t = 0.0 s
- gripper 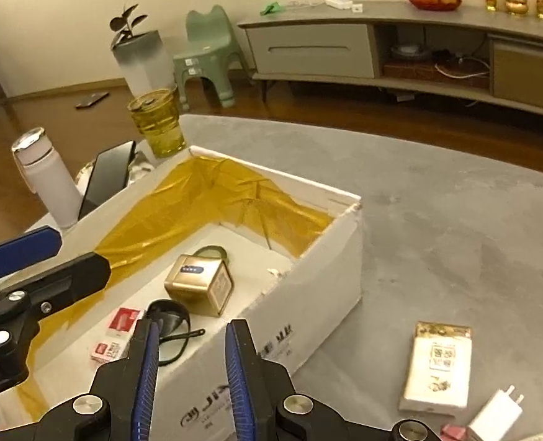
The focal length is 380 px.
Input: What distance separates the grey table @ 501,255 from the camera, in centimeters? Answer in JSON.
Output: {"value_cm": 37.1}
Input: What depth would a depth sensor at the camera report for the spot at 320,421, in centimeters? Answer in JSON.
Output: {"value_cm": 7.5}
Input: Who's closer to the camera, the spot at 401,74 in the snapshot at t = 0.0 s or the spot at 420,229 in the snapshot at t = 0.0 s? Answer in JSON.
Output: {"value": "spot at 420,229 in the snapshot at t = 0.0 s"}
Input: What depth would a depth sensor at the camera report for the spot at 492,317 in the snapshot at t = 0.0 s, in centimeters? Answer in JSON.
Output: {"value_cm": 31.9}
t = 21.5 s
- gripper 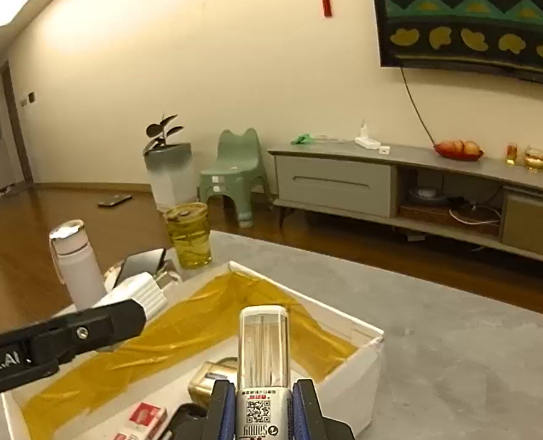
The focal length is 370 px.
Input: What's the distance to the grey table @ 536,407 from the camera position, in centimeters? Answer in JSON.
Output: {"value_cm": 31.0}
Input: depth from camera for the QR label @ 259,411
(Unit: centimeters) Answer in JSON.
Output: {"value_cm": 10.5}
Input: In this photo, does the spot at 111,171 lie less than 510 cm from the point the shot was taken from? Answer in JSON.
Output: {"value": true}
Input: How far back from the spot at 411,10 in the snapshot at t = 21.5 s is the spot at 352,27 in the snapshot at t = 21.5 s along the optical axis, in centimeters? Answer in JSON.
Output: {"value_cm": 31.4}
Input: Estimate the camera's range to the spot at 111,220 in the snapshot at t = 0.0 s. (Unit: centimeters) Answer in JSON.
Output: {"value_cm": 38.7}
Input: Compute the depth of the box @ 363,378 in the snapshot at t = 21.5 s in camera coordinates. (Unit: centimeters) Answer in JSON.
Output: {"value_cm": 28.8}
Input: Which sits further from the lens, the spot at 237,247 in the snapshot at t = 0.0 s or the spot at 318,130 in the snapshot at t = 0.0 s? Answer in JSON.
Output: {"value": "spot at 318,130 in the snapshot at t = 0.0 s"}
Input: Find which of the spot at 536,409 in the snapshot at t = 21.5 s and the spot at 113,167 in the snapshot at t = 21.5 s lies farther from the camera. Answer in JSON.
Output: {"value": "spot at 113,167 in the snapshot at t = 21.5 s"}
